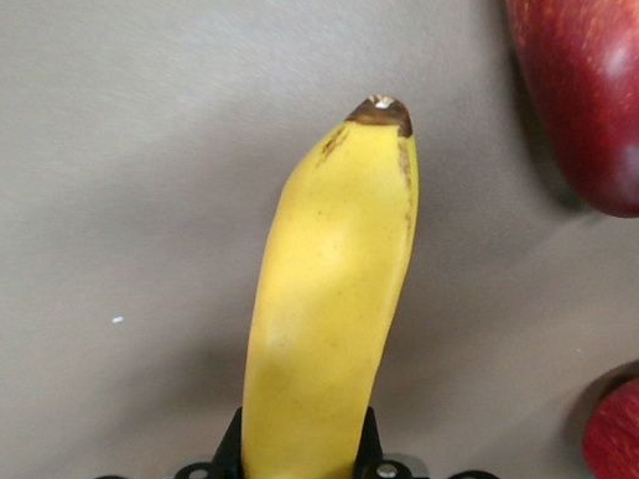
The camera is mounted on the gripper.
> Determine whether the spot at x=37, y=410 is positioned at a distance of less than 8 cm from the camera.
No.
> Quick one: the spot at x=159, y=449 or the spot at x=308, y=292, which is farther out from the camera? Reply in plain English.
Of the spot at x=308, y=292 and the spot at x=159, y=449, the camera is farther from the spot at x=159, y=449.
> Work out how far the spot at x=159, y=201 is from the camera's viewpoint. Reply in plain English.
The spot at x=159, y=201 has a depth from the camera of 17.2 cm.
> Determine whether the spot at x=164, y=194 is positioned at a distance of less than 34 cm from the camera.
Yes.
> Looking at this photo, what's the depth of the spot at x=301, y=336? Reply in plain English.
The spot at x=301, y=336 is at a depth of 11.3 cm.
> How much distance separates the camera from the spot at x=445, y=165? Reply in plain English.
In camera coordinates, the spot at x=445, y=165 has a depth of 17.5 cm.
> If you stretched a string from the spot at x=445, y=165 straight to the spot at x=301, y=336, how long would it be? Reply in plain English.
As the crow flies, the spot at x=445, y=165 to the spot at x=301, y=336 is 9.4 cm.
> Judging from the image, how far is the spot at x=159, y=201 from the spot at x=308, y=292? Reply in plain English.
The spot at x=159, y=201 and the spot at x=308, y=292 sit about 8.5 cm from each other.
